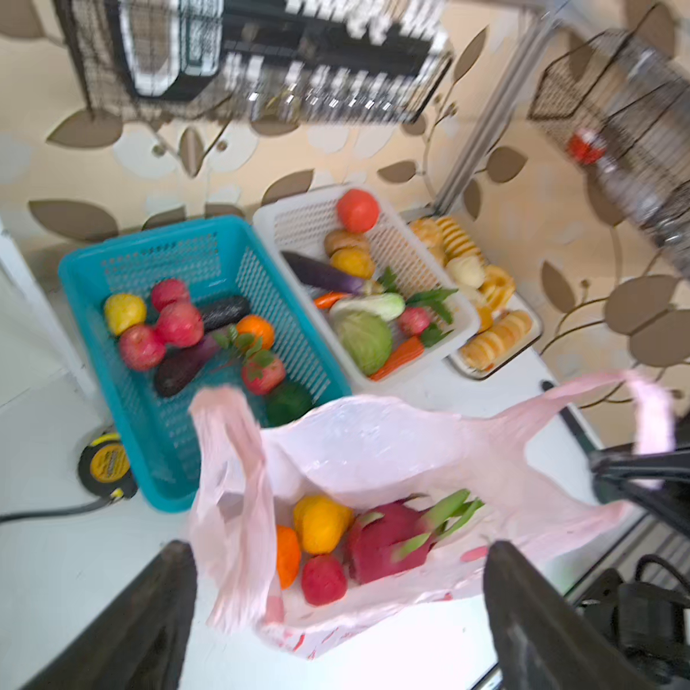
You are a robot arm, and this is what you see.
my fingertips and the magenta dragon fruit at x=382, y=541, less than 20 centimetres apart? no
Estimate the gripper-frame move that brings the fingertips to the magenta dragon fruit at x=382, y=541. right by 5.2 centimetres / down by 30.6 centimetres / forward by 24.4 centimetres
